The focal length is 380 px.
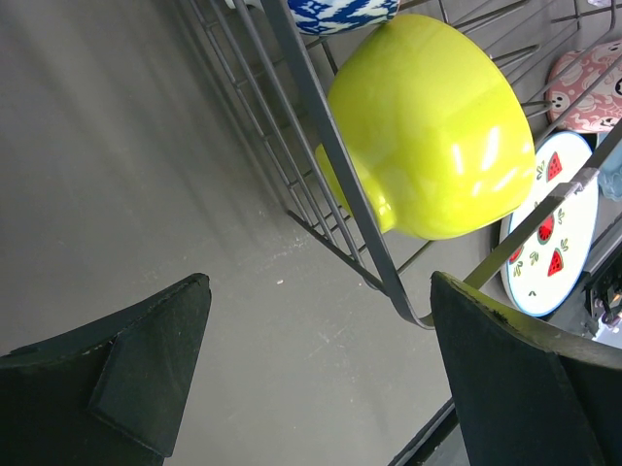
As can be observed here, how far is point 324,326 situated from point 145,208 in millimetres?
151

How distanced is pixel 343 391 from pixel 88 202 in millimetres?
229

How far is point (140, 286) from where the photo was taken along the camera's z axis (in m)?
0.203

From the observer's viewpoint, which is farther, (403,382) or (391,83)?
(403,382)

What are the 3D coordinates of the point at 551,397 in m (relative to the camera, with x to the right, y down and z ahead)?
(0.042, 0.029, 0.067)

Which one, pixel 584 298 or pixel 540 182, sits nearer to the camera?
pixel 540 182

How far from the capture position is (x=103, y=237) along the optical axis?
18.9 cm

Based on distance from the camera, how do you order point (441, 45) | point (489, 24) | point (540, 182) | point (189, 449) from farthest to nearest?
point (540, 182) → point (489, 24) → point (189, 449) → point (441, 45)

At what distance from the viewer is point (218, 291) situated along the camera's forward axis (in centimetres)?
22.9

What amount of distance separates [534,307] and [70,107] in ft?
1.559

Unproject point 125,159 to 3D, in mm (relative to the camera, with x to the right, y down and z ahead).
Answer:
(-95, -37, 189)

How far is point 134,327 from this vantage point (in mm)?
93

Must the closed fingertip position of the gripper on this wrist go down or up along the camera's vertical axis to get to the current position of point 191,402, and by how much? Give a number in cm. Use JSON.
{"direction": "down", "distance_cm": 8.4}

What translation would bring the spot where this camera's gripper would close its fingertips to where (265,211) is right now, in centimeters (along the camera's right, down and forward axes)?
(-3.2, -3.3, 8.9)

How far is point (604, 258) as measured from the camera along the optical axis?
21.98 inches

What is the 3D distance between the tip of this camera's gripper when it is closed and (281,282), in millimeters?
108

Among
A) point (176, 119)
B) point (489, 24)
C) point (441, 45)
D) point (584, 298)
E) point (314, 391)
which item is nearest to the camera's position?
point (441, 45)

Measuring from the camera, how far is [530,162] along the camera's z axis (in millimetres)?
148

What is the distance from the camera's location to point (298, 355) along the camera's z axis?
0.891 feet

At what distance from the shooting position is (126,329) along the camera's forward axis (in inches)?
3.59

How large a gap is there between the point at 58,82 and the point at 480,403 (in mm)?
207

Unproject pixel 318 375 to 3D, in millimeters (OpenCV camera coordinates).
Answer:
(2, 107, 286)

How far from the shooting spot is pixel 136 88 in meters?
0.186

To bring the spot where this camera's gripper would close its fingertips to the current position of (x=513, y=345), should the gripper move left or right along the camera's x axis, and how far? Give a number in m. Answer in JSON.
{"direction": "right", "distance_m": 0.042}

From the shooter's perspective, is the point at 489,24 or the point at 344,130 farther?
the point at 489,24

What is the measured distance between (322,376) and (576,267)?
390mm

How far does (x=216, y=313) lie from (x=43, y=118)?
0.133m
